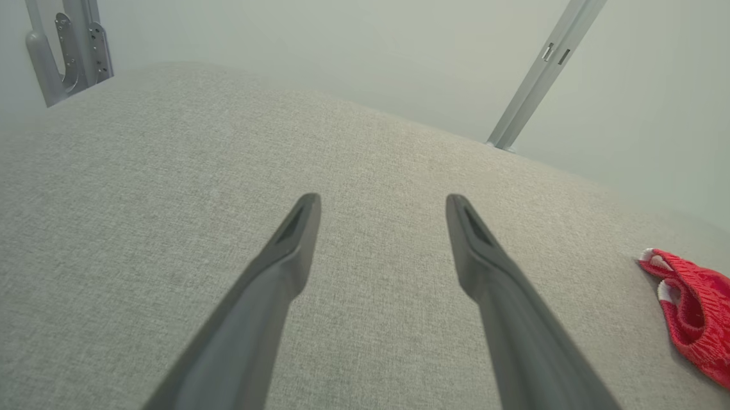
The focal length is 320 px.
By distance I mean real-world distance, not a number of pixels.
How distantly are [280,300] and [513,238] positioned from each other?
0.27m

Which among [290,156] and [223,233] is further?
[290,156]

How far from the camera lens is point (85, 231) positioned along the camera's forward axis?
0.645 ft

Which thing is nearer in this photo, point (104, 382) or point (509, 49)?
point (104, 382)

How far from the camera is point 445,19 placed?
0.62 meters

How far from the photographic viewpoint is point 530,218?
32.7cm

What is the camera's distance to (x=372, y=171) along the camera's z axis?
31.4 centimetres

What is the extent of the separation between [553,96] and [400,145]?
557 millimetres

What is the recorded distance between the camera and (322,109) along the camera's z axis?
15.39 inches

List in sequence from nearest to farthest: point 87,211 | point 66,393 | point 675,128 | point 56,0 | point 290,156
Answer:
point 66,393
point 87,211
point 290,156
point 56,0
point 675,128

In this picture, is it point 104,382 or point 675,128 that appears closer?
point 104,382

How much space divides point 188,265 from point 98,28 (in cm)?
82.0

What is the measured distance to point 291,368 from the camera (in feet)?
0.58

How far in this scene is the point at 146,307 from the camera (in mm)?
176

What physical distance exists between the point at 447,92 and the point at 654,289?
0.56 m

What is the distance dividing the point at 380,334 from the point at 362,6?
25.42 inches

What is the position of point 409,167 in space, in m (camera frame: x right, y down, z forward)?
(0.048, -0.041, 0.337)

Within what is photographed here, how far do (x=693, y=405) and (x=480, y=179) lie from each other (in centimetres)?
25.7

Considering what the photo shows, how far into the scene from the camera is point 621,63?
643 mm

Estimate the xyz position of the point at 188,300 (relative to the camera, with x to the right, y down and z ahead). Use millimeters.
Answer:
(-102, 55, 185)

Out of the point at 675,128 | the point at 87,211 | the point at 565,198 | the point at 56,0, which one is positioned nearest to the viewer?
the point at 87,211

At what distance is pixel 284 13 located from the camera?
0.64m

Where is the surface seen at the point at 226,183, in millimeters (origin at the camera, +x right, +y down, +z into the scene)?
(-111, -18, 253)
